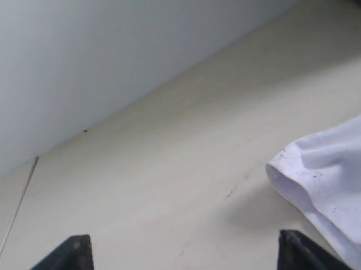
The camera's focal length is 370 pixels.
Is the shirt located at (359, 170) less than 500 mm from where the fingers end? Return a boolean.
true
